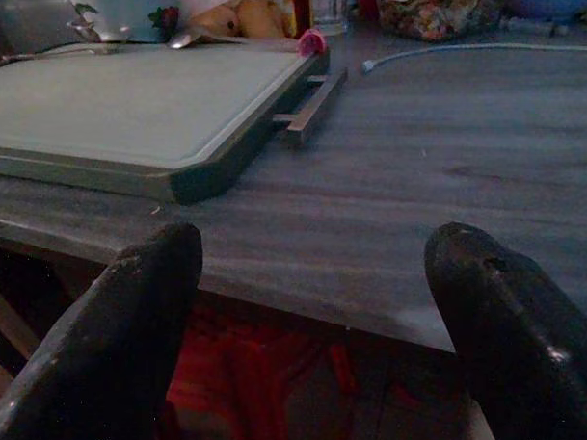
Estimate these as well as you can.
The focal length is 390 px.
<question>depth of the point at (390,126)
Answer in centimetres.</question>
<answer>I'd say 27.7 cm.</answer>
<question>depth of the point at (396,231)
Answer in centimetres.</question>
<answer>I'd say 18.6 cm.</answer>
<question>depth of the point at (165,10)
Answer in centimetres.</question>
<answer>I'd say 45.0 cm.</answer>
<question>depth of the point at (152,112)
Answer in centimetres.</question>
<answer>I'd say 28.4 cm.</answer>
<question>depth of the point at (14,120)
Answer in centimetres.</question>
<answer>I'd say 29.0 cm.</answer>
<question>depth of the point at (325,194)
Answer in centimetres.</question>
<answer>I'd say 21.6 cm.</answer>
